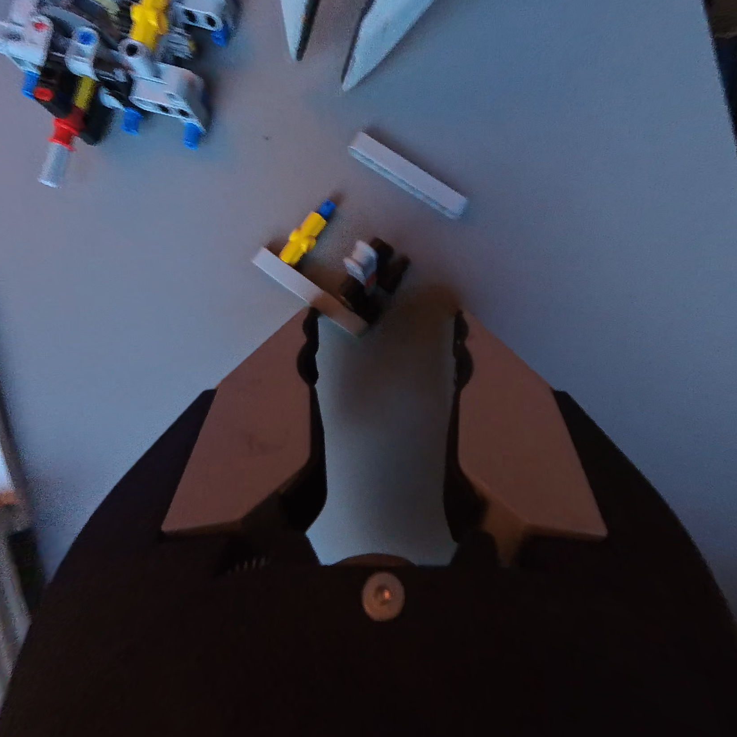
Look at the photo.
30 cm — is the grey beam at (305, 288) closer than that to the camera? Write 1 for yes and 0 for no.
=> 1
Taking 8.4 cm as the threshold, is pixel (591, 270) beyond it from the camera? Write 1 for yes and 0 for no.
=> 1
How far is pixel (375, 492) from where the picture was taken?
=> Close to 15.7 cm.
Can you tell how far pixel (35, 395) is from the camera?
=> I'd estimate 15.8 cm.
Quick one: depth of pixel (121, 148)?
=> Depth: 15.4 cm.
